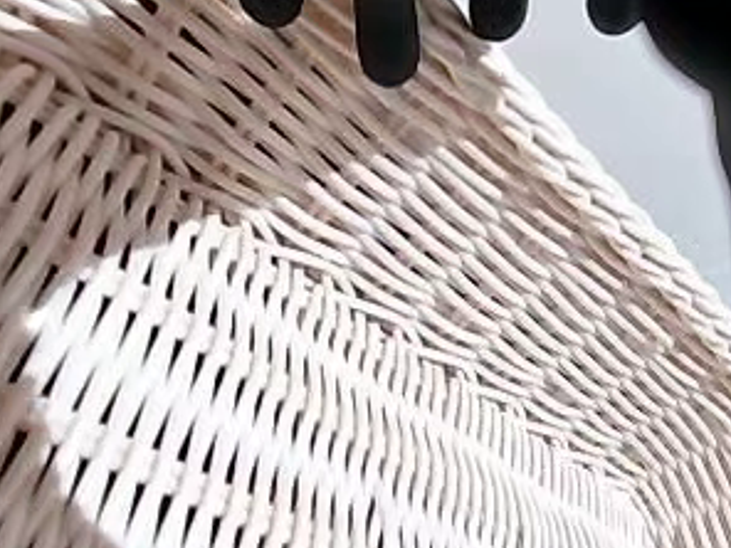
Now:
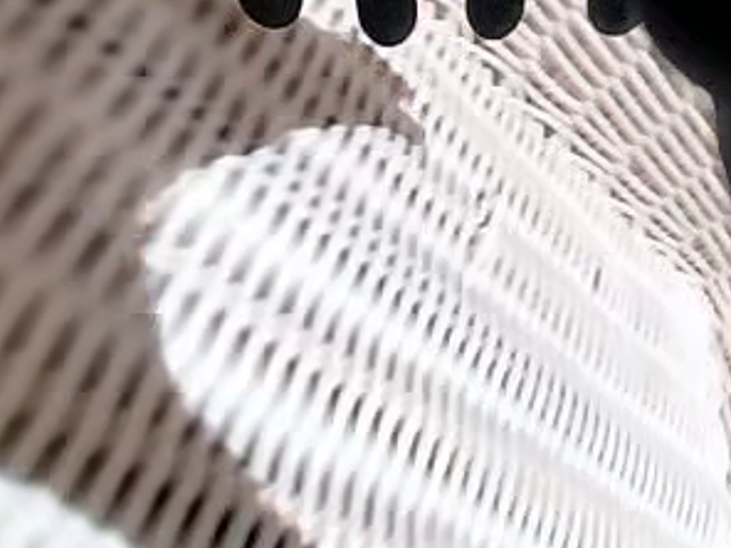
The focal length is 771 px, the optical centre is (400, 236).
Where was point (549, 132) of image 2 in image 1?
[450, 371]
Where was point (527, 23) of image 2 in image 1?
[412, 268]
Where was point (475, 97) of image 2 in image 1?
[359, 359]
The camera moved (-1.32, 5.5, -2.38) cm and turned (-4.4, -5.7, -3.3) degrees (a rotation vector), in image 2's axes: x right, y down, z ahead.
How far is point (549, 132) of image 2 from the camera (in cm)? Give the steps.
In image 1: (450, 371)
Lens distortion: small
With the camera's turn undone = (450, 371) rotated by (4.4, 5.7, 3.3) degrees = (521, 317)
Shift in y = 317 − 132 = 185 px
Pixels from centre = 317 − 236 = 81 px
Depth = (focal length × move down − pixels from centre × move ahead) ÷ shift = (771 × 5.5 − 81 × (-2.38)) ÷ 185 = (4240.5 − (-192.78)) ÷ 185 = 4433.28 ÷ 185 = 24.0 cm
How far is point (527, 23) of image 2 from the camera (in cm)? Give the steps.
In image 1: (412, 268)
Lens distortion: small
With the camera's turn undone = (412, 268) rotated by (4.4, 5.7, 3.3) degrees = (489, 212)
Shift in y = 212 − 23 = 189 px
Pixels from centre = 212 − 236 = -24 px
Depth = (focal length × move down − pixels from centre × move ahead) ÷ shift = (771 × 5.5 − (-24) × (-2.38)) ÷ 189 = (4240.5 − 57.12) ÷ 189 = 4183.38 ÷ 189 = 22.1 cm
